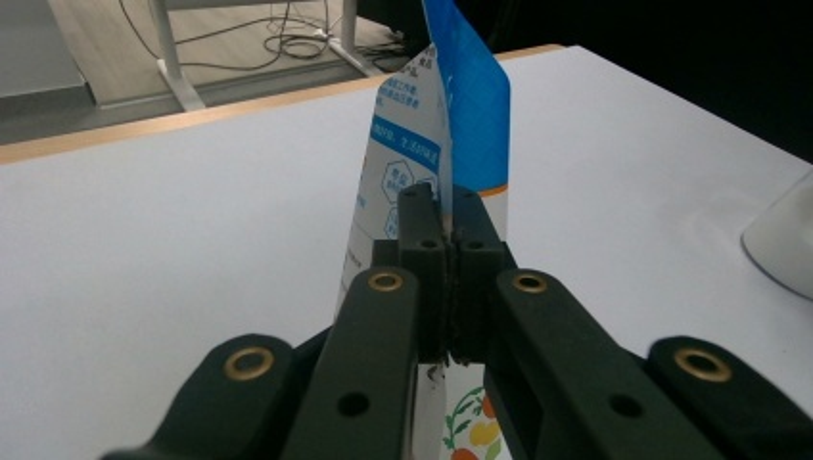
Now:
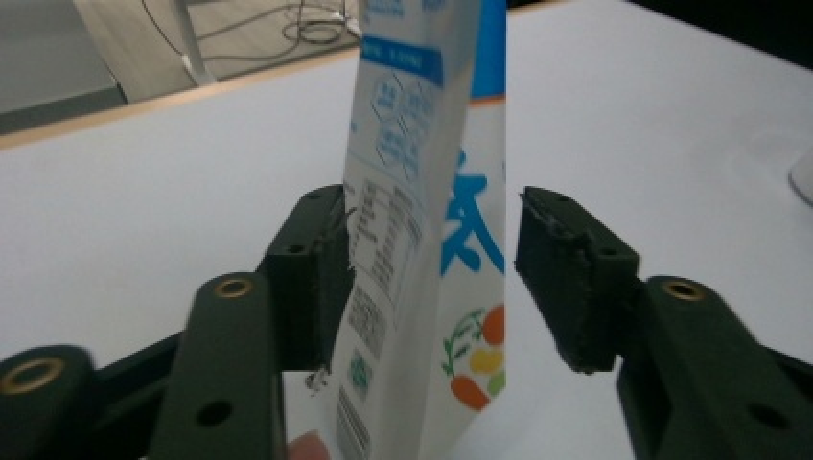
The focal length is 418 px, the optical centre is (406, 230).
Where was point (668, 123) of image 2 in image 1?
[637, 181]
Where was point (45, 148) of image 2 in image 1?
[22, 171]
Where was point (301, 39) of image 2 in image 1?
[283, 52]
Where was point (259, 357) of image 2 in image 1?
on the gripper
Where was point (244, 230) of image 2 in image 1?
[232, 273]
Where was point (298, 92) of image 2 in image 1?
[288, 128]
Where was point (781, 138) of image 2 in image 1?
[734, 202]
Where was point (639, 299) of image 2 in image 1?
on the gripper
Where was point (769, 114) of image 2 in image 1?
[724, 177]
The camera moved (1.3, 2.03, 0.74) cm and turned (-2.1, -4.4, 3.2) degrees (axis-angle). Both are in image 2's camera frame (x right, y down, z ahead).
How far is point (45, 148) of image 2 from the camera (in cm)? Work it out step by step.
Match in image 1: (22, 171)
Lens distortion: small
Corrected for the turn = (22, 171) rotated by (2.1, 4.4, -3.2) degrees = (73, 179)
Parallax in y = 179 - 148 = 31 px
Pixels from centre = 179 - 230 = -51 px
Depth = (focal length × move down - pixels from centre × move ahead) / parallax = (418 × 2.03 - (-51) × 0.74) / 31 = (848.54 - (-37.74)) / 31 = 886.28 / 31 = 28.6 cm
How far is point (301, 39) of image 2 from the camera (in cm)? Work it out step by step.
Match in image 1: (283, 52)
Lens distortion: small
Corrected for the turn = (283, 52) rotated by (2.1, 4.4, -3.2) degrees = (305, 44)
Parallax in y = 44 - 39 = 5 px, too small to triangulate
Estimated depth ≈ 183.8 cm
